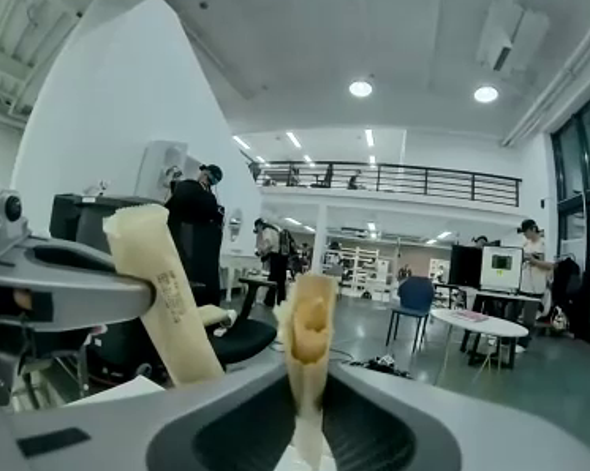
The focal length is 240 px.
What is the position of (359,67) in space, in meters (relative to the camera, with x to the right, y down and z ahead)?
(1.530, -4.201, 5.118)

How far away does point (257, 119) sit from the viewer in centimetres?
732.0

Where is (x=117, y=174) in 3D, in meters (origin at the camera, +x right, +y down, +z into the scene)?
(-1.829, -0.641, 2.151)

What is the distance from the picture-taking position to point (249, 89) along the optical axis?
6.54 meters

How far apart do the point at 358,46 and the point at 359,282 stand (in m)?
5.84

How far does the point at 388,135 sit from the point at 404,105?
116.9cm

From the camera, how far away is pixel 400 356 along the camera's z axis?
6.811 ft

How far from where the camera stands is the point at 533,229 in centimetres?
209.4

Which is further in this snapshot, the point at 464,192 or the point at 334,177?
the point at 334,177

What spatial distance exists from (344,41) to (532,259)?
18.298 feet

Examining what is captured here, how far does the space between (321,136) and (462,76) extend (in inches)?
171.81

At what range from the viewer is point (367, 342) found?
2.44 m

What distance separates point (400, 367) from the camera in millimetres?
1801

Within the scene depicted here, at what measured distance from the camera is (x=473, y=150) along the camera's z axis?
17.068 ft

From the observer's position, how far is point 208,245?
1443 mm

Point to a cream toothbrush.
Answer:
(310, 321)

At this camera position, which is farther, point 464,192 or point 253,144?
point 253,144
